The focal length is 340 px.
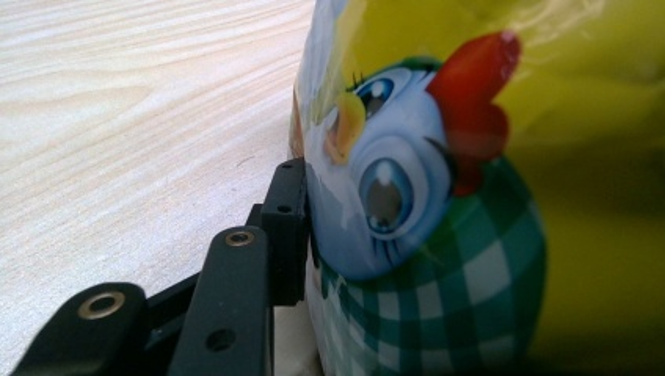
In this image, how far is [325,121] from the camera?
8.3cm

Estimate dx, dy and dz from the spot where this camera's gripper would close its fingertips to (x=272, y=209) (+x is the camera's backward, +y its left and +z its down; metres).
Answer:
(0.028, 0.024, 0.003)

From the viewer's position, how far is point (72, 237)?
0.11 m

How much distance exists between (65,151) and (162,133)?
0.03 meters

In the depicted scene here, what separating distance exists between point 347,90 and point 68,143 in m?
0.12

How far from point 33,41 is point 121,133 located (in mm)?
72

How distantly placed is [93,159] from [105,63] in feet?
0.19

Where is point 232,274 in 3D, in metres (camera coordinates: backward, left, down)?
(-0.065, 0.019, 0.017)

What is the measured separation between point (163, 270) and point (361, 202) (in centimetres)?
7.6

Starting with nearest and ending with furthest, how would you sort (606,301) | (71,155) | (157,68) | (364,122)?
(606,301) → (364,122) → (71,155) → (157,68)

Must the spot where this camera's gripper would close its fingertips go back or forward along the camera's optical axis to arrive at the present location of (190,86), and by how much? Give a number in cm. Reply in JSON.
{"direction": "forward", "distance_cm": 5.1}

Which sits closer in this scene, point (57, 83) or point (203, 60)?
point (57, 83)

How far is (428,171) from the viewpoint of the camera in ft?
0.19

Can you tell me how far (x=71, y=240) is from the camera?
0.11 metres

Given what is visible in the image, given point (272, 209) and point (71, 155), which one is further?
point (71, 155)

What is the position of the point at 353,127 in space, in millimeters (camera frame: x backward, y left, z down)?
(-71, -5, -13)

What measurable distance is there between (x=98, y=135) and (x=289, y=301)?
107 millimetres

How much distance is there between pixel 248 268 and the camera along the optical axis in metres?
0.07

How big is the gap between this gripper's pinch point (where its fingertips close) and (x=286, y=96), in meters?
0.09

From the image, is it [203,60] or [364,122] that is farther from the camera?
[203,60]

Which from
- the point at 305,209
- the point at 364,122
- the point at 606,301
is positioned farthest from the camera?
the point at 305,209

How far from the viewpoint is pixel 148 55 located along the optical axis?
0.17 meters

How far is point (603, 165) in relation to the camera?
4.1cm

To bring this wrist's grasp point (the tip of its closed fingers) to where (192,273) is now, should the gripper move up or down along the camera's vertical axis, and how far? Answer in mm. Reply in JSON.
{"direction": "down", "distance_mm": 26}

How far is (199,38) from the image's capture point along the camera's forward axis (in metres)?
0.19

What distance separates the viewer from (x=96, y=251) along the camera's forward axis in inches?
4.25

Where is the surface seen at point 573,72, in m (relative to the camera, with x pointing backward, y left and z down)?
(-0.042, -0.030, -0.015)
